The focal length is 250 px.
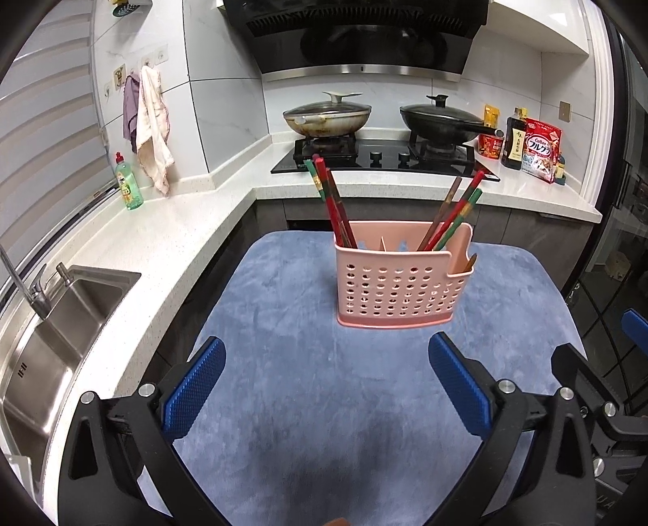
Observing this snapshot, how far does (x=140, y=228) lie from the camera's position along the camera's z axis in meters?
0.57

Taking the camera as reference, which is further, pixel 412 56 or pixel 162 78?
pixel 412 56

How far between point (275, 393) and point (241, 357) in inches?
3.08

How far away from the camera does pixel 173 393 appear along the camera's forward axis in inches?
2.60

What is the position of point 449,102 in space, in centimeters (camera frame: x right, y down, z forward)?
(58.2, -75.1, 88.1)

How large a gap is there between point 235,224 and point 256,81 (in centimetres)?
78.8

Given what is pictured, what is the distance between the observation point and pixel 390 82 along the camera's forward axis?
0.88 m

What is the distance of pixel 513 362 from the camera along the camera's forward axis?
27.4 centimetres

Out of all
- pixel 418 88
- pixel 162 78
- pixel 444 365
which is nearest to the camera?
pixel 444 365

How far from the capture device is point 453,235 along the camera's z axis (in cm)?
31.5

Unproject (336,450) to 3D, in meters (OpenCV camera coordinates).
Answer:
(0.013, 0.215, 0.225)

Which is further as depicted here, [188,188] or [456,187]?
[188,188]

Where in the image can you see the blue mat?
(284, 308)

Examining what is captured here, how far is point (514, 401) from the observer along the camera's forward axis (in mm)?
54

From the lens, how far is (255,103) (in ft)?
2.98

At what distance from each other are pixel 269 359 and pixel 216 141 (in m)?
0.69

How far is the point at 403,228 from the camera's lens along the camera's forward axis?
317 mm

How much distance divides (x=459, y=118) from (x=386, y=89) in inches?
18.29
